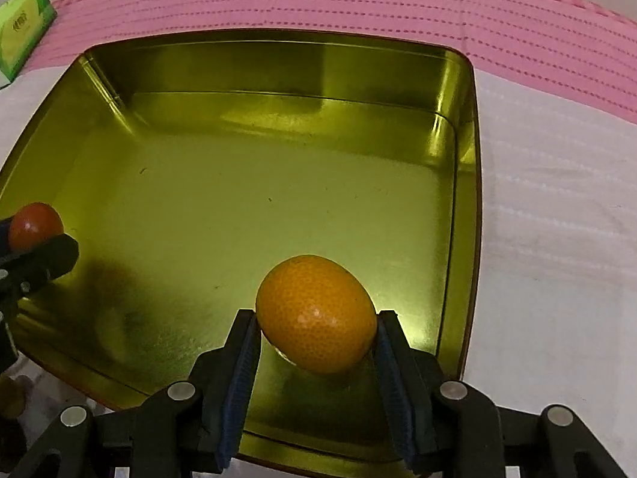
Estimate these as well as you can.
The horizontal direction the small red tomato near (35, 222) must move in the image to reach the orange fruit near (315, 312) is right.
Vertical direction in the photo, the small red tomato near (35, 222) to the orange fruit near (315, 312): down.
